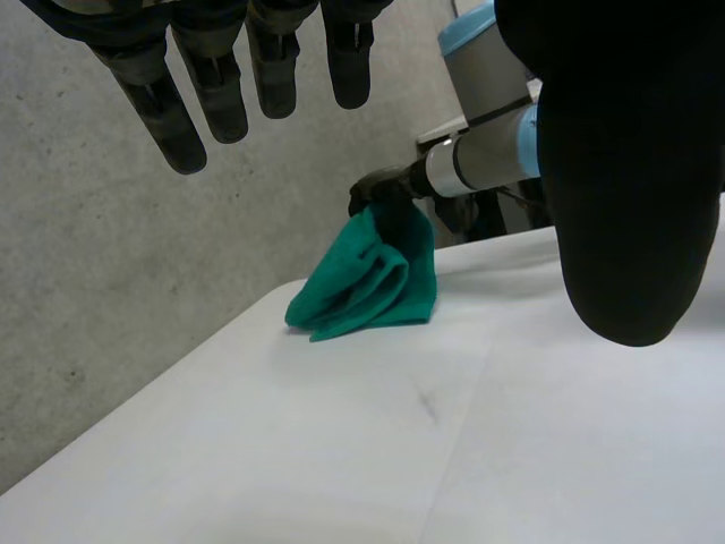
Q: Locate the green towel with one point. If something is missing from the image, reply "None".
A: column 367, row 277
